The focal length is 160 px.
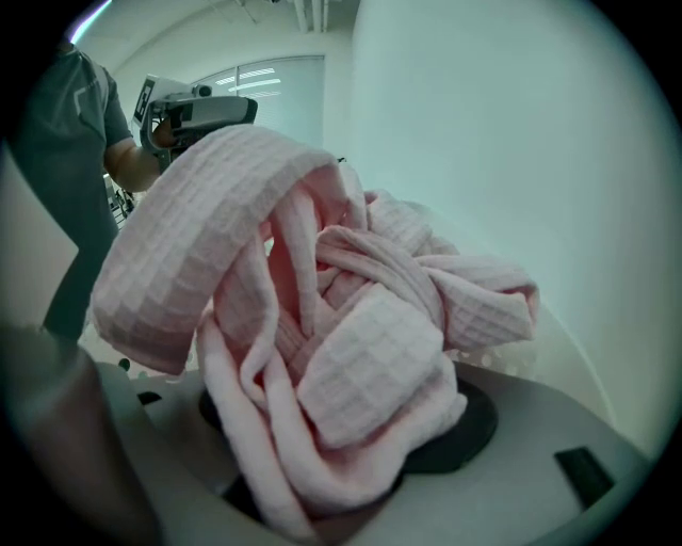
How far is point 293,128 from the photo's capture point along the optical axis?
1.40 metres

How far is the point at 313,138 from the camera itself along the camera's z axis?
1504 millimetres
